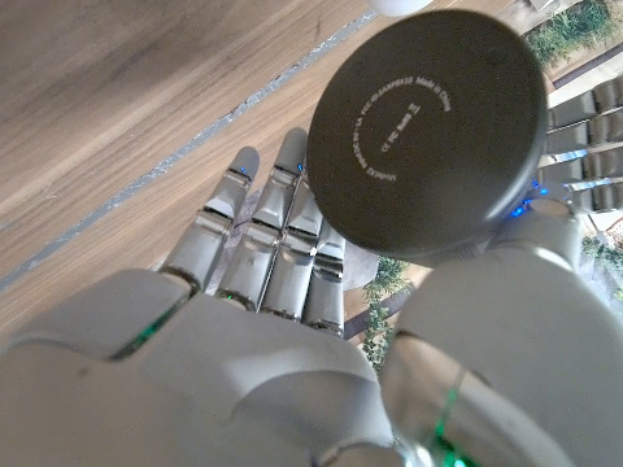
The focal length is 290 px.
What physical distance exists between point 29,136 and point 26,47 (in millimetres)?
63

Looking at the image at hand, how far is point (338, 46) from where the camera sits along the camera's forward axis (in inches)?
13.52

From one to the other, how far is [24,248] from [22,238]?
0.022 meters

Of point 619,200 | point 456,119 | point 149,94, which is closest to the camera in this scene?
point 456,119

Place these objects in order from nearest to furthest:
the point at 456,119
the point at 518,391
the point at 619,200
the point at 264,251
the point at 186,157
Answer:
the point at 518,391 < the point at 456,119 < the point at 264,251 < the point at 619,200 < the point at 186,157

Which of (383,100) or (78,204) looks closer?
(383,100)

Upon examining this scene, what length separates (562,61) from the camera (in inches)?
23.85

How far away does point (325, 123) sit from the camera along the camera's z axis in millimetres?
107

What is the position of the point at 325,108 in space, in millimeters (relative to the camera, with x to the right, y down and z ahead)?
(5, -42, 108)

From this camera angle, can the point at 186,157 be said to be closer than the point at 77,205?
No

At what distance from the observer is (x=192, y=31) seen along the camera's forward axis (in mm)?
209

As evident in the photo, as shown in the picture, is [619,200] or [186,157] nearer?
[619,200]

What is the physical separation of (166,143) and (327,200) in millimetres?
249

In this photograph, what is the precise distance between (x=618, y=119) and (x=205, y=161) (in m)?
0.365

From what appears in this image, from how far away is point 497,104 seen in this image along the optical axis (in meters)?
0.080

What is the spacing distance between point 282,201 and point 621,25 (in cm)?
88.3

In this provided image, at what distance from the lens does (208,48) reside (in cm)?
22.9

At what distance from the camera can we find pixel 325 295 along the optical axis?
113 millimetres

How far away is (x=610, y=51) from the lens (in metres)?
0.609

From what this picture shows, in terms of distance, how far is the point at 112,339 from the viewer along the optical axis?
0.060m

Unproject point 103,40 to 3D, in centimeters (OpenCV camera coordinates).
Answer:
(-12.6, -10.7, 17.6)

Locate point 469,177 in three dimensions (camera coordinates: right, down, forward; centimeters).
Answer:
(4.2, -1.4, 8.0)

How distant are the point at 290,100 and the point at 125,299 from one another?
0.349m
